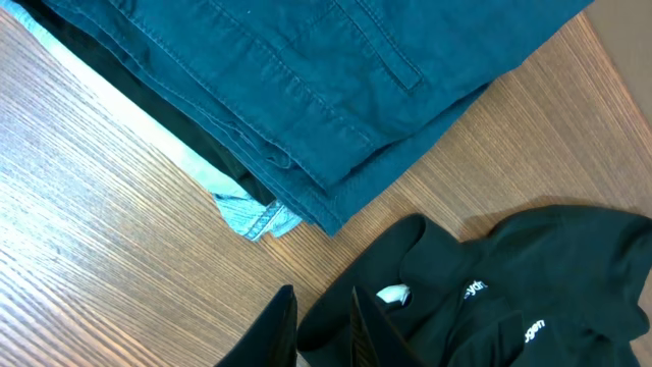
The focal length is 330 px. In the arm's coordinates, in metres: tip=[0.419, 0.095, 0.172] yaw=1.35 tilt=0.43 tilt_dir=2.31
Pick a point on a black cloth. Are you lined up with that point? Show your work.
Black cloth: pixel (87, 49)
Going straight down, the gripper lands at: (272, 209)
Gap right in the picture ~ -0.114 m
Gap up in the picture ~ 0.105 m
Picture right, in the arm's axes = (cos(yaw), sin(yaw)) = (cos(1.35), sin(1.35)) = (0.219, 0.976)
Picture up, in the arm's axes = (-sin(yaw), cos(yaw)) = (-0.976, 0.219)
Move = gap right * picture right + gap up * picture up = -0.114 * (0.219, 0.976) + 0.105 * (-0.976, 0.219) = (-0.127, -0.088) m
Target = tip + move = (0.419, 0.095) + (-0.127, -0.088) = (0.292, 0.007) m
Length of the move = sqrt((-0.127)**2 + (-0.088)**2) = 0.155 m
Lined up (within 0.02 m)? 0.155 >= 0.02, so no
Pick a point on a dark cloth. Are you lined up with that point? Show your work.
Dark cloth: pixel (560, 263)
Going straight down, the gripper lands at: (272, 209)
Gap right in the picture ~ 0.314 m
Gap up in the picture ~ -0.079 m
Picture right, in the arm's axes = (cos(yaw), sin(yaw)) = (cos(1.35), sin(1.35)) = (0.219, 0.976)
Picture up, in the arm's axes = (-sin(yaw), cos(yaw)) = (-0.976, 0.219)
Move = gap right * picture right + gap up * picture up = 0.314 * (0.219, 0.976) + (-0.079) * (-0.976, 0.219) = (0.146, 0.289) m
Target = tip + move = (0.419, 0.095) + (0.146, 0.289) = (0.565, 0.384) m
Length of the move = sqrt(0.146**2 + 0.289**2) = 0.324 m
Lined up (within 0.02 m)? 0.324 >= 0.02, so no
